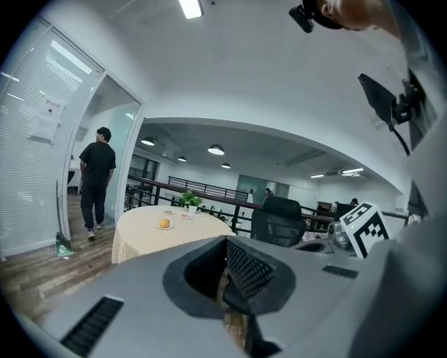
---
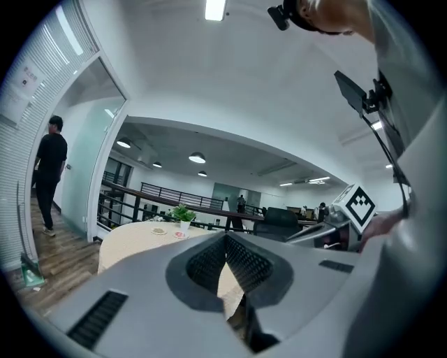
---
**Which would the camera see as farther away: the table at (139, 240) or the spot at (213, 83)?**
the spot at (213, 83)

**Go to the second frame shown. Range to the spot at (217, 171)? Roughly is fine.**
24 feet

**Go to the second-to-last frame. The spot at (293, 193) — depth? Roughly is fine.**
22 feet

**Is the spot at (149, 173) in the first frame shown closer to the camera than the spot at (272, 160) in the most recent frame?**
no

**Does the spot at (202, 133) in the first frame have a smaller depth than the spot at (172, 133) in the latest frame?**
no

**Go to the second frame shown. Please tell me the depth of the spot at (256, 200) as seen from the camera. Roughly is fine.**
25 feet

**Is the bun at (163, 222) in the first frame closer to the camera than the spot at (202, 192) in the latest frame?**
yes

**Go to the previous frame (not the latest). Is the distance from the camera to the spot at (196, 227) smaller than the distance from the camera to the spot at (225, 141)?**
yes

